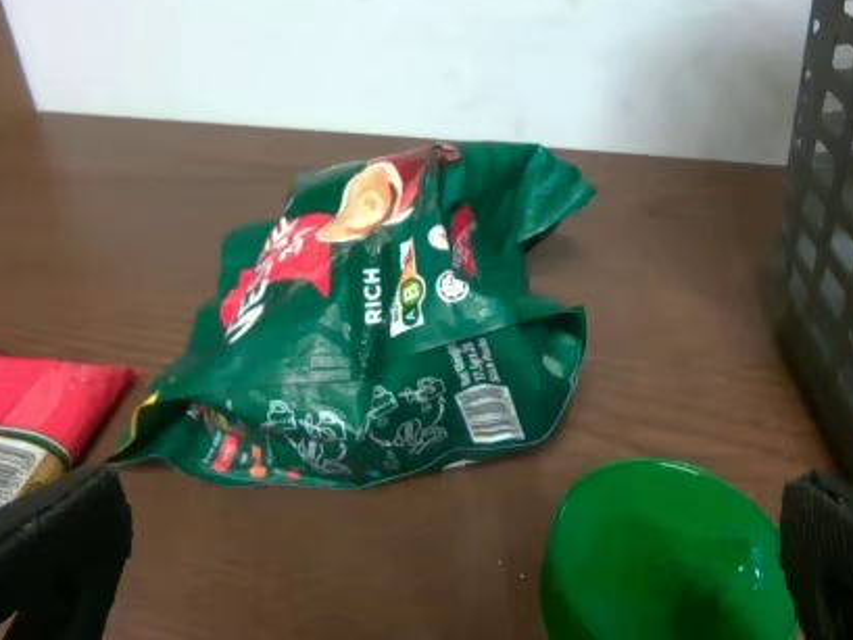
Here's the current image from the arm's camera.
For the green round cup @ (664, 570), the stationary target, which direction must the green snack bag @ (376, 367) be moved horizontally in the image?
right
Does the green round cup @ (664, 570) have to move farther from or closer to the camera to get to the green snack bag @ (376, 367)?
farther
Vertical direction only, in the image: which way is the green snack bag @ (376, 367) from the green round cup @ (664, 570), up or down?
up
